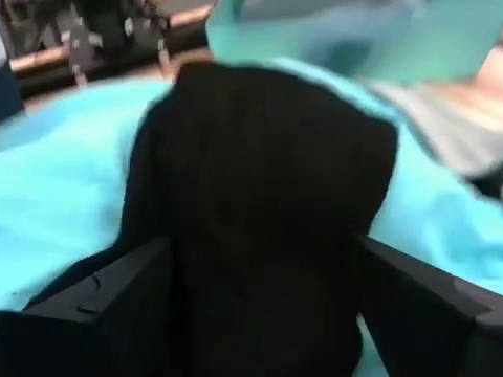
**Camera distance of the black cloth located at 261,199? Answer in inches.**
4 inches.

